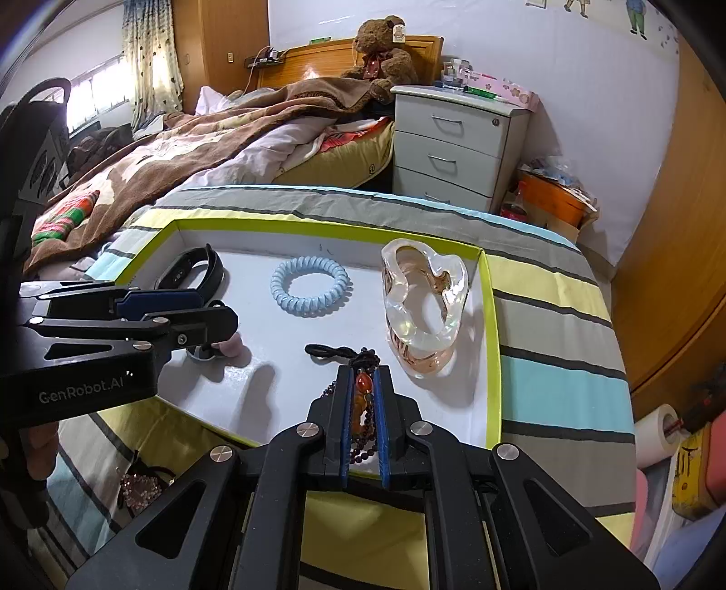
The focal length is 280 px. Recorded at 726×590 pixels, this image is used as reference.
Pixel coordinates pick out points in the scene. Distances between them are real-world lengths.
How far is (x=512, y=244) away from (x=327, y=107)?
832 millimetres

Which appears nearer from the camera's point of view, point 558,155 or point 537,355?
point 537,355

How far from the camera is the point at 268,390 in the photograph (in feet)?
0.479

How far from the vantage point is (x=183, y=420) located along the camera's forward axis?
132 mm

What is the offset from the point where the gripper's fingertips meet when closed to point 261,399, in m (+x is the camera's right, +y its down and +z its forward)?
(-0.057, 0.016, 0.013)

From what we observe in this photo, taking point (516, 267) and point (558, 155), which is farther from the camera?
point (558, 155)

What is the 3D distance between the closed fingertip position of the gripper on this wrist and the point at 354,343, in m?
0.041

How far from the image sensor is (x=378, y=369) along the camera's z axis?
112 millimetres

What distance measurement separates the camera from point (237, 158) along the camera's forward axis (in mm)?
546

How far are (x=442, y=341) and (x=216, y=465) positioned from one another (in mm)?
106

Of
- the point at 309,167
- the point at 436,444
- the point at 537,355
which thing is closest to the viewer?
the point at 436,444

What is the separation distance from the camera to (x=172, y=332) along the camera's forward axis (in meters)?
0.105

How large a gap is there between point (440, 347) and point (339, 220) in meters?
0.180

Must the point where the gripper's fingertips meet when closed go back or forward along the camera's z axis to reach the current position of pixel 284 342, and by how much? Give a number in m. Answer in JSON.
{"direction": "forward", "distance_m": 0.038}

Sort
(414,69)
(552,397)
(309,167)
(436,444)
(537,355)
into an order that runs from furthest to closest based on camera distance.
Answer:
1. (414,69)
2. (309,167)
3. (537,355)
4. (552,397)
5. (436,444)

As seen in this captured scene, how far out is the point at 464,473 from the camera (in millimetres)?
55

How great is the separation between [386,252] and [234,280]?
0.395ft

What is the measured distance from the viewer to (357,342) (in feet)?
0.550

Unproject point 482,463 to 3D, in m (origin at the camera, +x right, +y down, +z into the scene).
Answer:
(0.033, 0.043, 0.063)

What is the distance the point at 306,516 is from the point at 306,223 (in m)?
0.189

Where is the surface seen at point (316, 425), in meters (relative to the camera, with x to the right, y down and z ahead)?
(-0.013, 0.036, 0.077)

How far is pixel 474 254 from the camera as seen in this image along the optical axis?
18.2 centimetres

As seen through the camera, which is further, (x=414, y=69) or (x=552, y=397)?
(x=414, y=69)

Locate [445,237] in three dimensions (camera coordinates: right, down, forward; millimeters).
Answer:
(77, -62, 242)

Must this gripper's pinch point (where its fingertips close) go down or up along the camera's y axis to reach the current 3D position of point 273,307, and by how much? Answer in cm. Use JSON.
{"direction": "up", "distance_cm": 3.4}

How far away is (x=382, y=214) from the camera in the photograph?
26.6 cm

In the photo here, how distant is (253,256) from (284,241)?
32mm
